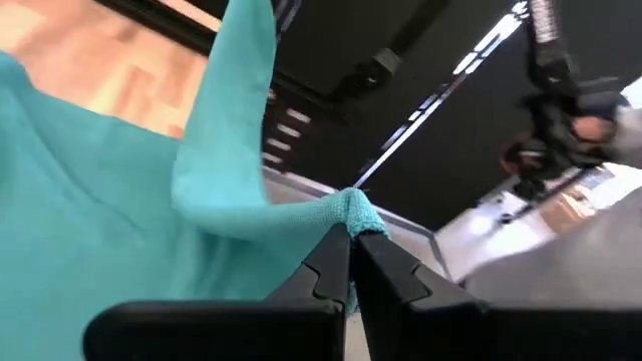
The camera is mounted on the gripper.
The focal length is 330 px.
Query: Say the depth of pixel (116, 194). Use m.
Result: ~0.335 m
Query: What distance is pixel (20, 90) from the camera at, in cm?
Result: ~33.8 cm
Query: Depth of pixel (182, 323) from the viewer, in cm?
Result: ~3.4 cm
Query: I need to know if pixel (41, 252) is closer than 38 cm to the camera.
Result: yes
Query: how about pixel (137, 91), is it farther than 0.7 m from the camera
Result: no
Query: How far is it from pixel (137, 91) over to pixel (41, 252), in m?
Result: ~0.267 m
